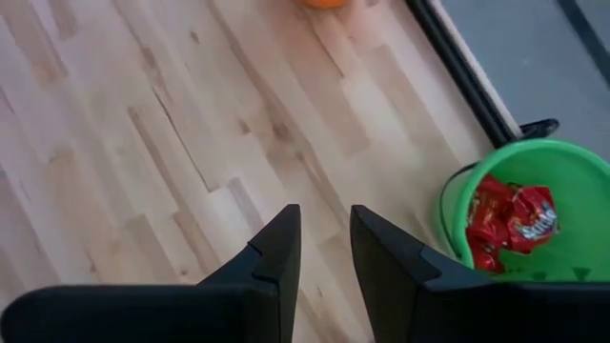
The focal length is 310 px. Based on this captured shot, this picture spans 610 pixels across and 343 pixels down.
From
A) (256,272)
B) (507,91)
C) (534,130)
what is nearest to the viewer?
(256,272)

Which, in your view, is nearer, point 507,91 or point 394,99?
point 394,99

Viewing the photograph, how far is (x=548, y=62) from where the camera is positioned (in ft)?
4.226

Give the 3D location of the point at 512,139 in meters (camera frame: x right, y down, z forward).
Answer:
(0.269, -0.039, 0.396)

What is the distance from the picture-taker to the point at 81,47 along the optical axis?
1.378ft

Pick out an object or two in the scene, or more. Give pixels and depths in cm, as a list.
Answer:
- green basket (583, 211): 31.1 cm

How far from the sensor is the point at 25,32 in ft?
1.381

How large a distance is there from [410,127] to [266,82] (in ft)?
0.665

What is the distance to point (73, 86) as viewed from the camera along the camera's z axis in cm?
41.6

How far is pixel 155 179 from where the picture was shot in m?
0.408

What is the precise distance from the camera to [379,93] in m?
0.418

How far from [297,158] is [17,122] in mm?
380

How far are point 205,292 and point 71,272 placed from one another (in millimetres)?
481

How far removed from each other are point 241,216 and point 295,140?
4.84 inches

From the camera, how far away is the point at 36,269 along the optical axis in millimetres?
398

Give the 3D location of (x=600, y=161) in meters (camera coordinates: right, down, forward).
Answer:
(0.269, -0.007, 0.277)

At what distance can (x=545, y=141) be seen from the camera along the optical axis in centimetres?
27.8

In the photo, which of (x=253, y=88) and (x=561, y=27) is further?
(x=561, y=27)
